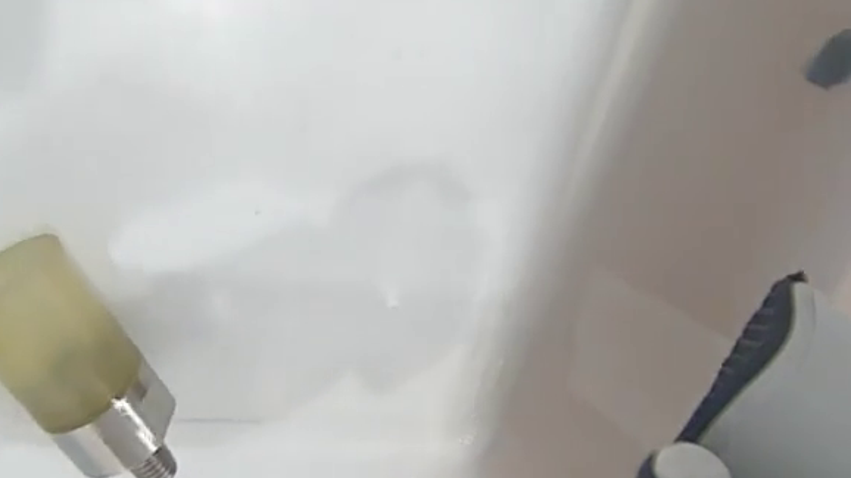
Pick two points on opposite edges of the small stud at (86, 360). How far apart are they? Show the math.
True size ≈ 2.5 cm
Endpoints: (28, 412), (123, 329)
Size in the image = √((123 - 28)² + (412 - 329)²) = 126 px
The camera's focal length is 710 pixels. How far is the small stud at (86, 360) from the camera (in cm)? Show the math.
Distance from the camera = focal length · true size / size in the image = 710 · 2.5 / 126 = 14.1 cm
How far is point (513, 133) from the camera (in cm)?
16.9
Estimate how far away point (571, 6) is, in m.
0.160
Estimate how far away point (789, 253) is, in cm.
12.3
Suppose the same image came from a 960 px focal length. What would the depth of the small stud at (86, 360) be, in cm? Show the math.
Distance from the camera = focal length · true size / size in the image = 960 · 2.5 / 126 = 19.0 cm
